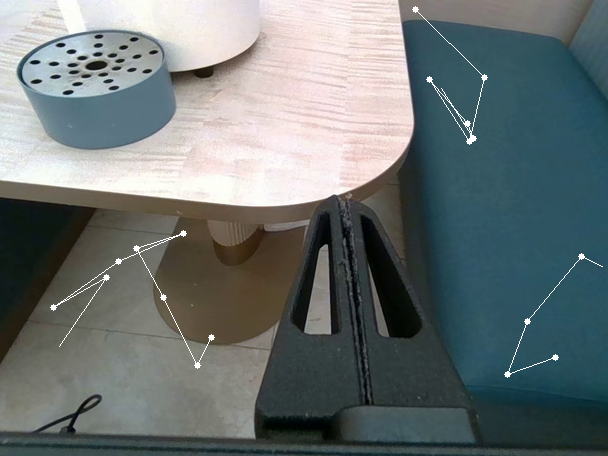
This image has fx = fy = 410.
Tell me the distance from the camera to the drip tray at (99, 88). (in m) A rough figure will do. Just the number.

0.33

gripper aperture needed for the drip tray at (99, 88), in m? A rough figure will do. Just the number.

0.11

